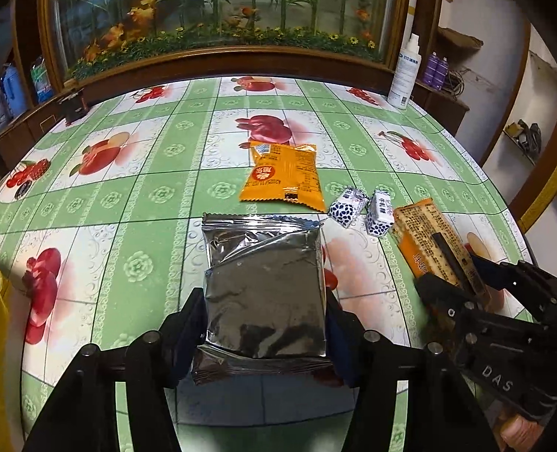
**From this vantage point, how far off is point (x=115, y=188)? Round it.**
Point (x=115, y=188) sits about 0.17 m away.

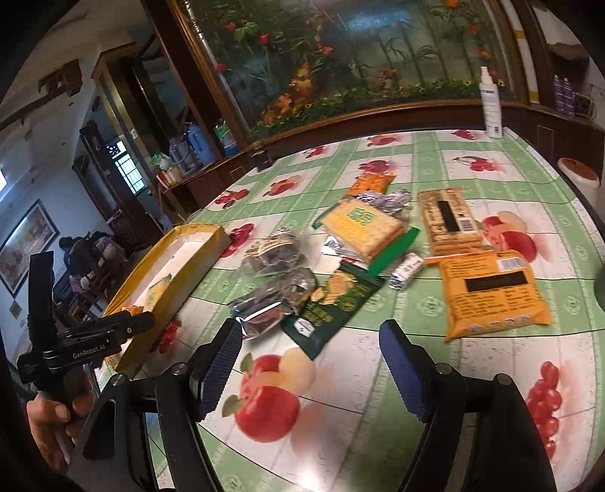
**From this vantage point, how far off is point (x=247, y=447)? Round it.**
Point (x=247, y=447) sits about 0.13 m away.

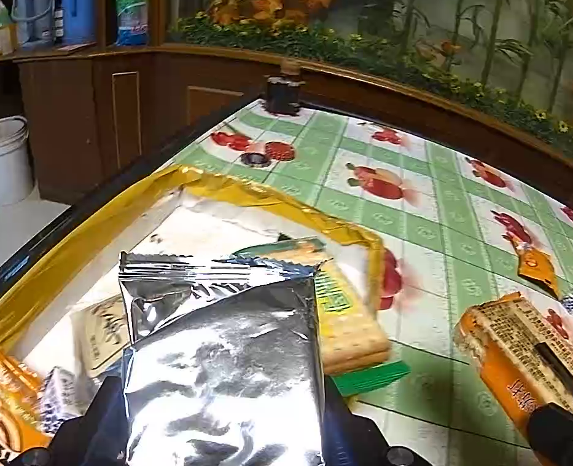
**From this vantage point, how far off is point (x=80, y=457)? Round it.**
Point (x=80, y=457) sits about 0.06 m away.

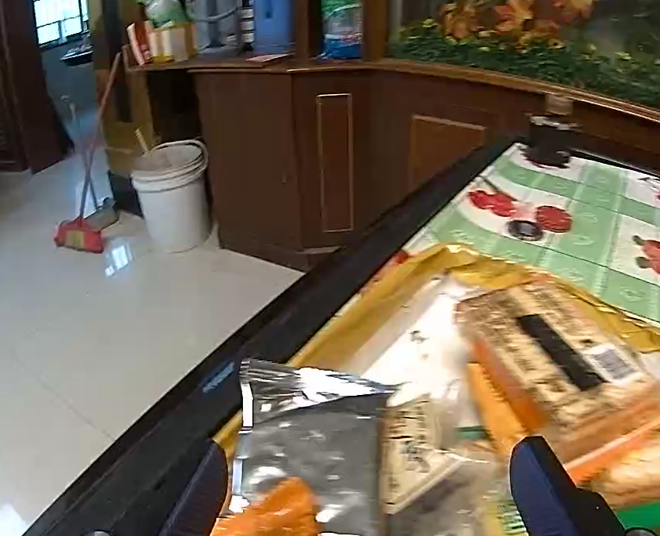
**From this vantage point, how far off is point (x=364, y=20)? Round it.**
Point (x=364, y=20) sits about 1.31 m away.

